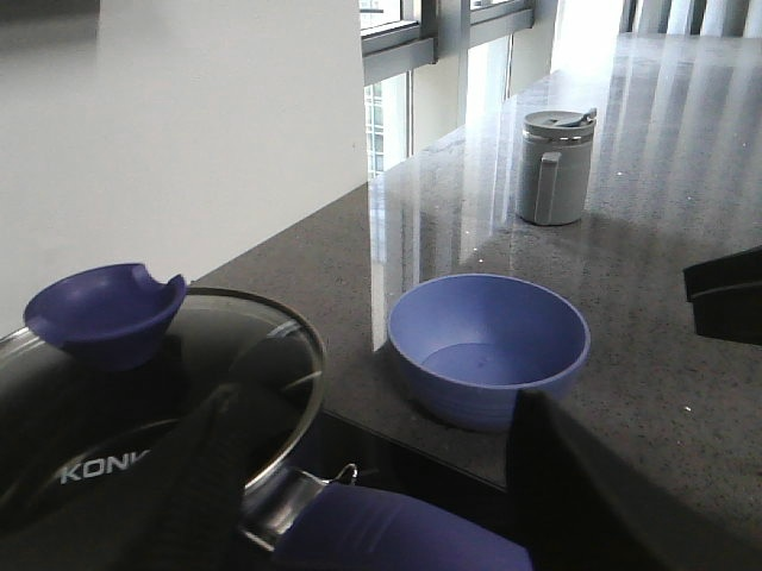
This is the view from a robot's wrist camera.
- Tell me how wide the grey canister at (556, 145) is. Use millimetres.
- My estimate is 81 mm.
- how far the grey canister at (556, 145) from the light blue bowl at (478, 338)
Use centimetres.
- Around 29.5 cm, point to point.
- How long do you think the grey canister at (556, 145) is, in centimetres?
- Around 14.2 cm, longest side.
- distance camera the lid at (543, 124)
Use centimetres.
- It's 70.7 cm away.
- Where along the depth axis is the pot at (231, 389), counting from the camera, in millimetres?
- It's roughly 103 mm from the lens.
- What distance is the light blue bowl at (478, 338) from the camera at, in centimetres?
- It's roughly 51.0 cm from the lens.
